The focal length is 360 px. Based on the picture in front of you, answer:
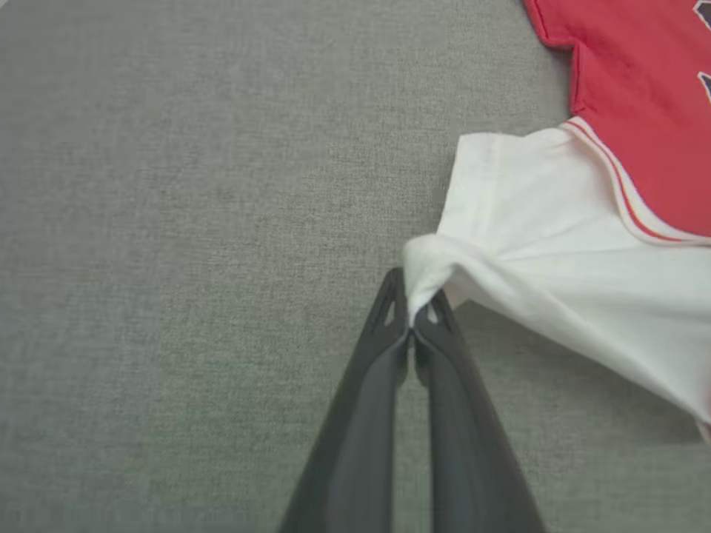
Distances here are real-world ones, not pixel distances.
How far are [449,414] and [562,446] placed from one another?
0.09 metres

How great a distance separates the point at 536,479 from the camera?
120 mm

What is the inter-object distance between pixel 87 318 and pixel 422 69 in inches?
7.28

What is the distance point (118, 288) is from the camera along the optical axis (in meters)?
0.14

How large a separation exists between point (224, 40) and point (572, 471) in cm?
25.7

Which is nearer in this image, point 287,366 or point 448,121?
point 287,366

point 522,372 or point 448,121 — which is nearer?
point 522,372

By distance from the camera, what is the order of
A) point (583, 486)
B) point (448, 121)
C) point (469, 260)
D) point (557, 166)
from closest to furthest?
point (469, 260), point (583, 486), point (557, 166), point (448, 121)

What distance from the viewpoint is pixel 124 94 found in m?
0.18

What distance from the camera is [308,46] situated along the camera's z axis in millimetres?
193

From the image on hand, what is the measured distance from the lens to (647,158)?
0.15 metres

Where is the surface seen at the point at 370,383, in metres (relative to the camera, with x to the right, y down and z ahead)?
(0.003, 0.022, 0.068)

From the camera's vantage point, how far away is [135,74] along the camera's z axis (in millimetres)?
190

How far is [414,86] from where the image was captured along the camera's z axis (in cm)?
17.8

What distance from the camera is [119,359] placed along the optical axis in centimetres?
13.6

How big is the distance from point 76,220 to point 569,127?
0.21 m

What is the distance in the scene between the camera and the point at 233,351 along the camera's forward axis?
0.444 ft

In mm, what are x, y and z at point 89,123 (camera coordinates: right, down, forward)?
(-124, -67, 177)

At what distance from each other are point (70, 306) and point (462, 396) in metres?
0.15

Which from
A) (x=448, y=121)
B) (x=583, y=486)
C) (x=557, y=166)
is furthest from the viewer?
(x=448, y=121)

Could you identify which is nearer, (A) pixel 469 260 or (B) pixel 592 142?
(A) pixel 469 260

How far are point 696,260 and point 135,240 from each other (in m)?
0.21

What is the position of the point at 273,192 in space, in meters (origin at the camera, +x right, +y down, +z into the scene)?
(-0.034, -0.032, 0.157)
